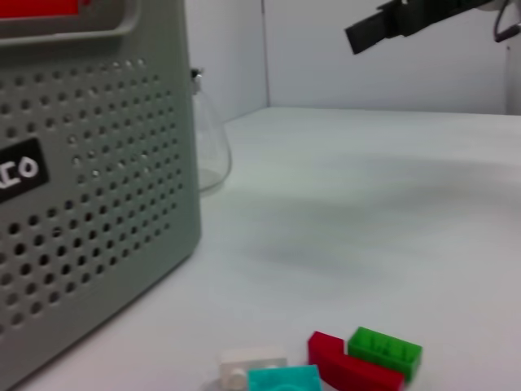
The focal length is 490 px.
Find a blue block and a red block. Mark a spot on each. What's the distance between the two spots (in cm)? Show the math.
Blue block: pixel (294, 378), depth ≈ 22.1 cm
Red block: pixel (348, 374), depth ≈ 22.5 cm
Difference across the image ≈ 2.5 cm
Depth difference = 22.5 − 22.1 = 0.4 cm
Distance = √(difference across the image² + depth difference²) = √(2.5² + 0.4²) = 2.5 cm
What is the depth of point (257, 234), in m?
0.398
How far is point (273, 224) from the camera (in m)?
0.414
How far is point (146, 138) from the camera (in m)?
0.293
